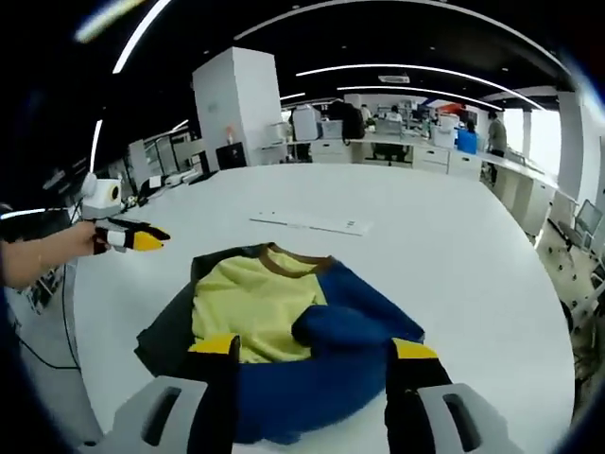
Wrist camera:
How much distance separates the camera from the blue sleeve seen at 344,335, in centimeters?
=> 16.9
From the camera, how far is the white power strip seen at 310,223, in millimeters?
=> 431
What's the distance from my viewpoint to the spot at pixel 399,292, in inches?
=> 9.8
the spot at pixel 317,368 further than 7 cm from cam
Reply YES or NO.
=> YES
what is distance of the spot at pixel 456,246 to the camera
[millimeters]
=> 303
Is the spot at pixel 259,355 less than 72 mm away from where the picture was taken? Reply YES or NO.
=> NO
